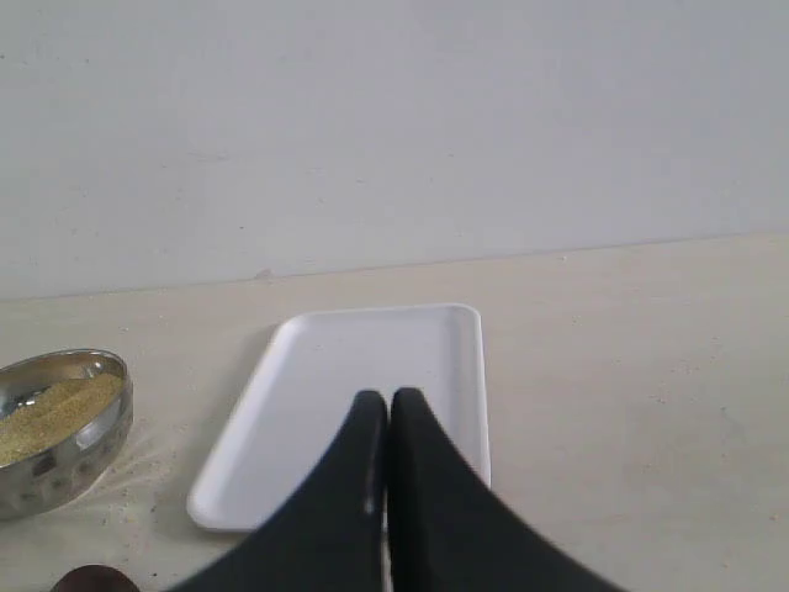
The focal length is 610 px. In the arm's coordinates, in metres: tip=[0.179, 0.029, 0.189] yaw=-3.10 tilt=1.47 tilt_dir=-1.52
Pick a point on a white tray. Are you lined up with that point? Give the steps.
White tray: pixel (324, 357)
Spot straight below the gripper: below the image
Error right in the image: about -0.088 m
Error up in the image: about 0.364 m
Image right, in the arm's axes = (cos(yaw), sin(yaw)) = (cos(-3.10), sin(-3.10)) = (-0.999, -0.042)
Image up, in the arm's axes = (-sin(yaw), cos(yaw)) = (0.042, -0.999)
Move = error right * image right + error up * image up = -0.088 * (-0.999, -0.042) + 0.364 * (0.042, -0.999) = (0.103, -0.360) m
Target = tip + move = (0.179, 0.029) + (0.103, -0.360) = (0.282, -0.331) m
Length of the move = sqrt(0.103^2 + (-0.360)^2) = 0.374 m
Lined up (within 0.02 m)? 0.374 >= 0.02, so no
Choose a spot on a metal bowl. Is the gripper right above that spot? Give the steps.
Metal bowl: pixel (51, 477)
Spot straight below the gripper: below the image
Error right in the image: about -0.233 m
Error up in the image: about 0.191 m
Image right, in the arm's axes = (cos(yaw), sin(yaw)) = (cos(-3.10), sin(-3.10)) = (-0.999, -0.042)
Image up, in the arm's axes = (-sin(yaw), cos(yaw)) = (0.042, -0.999)
Move = error right * image right + error up * image up = -0.233 * (-0.999, -0.042) + 0.191 * (0.042, -0.999) = (0.241, -0.181) m
Target = tip + move = (0.179, 0.029) + (0.241, -0.181) = (0.420, -0.152) m
Length of the move = sqrt(0.241^2 + (-0.181)^2) = 0.301 m
Lined up (within 0.02 m)? 0.301 >= 0.02, so no
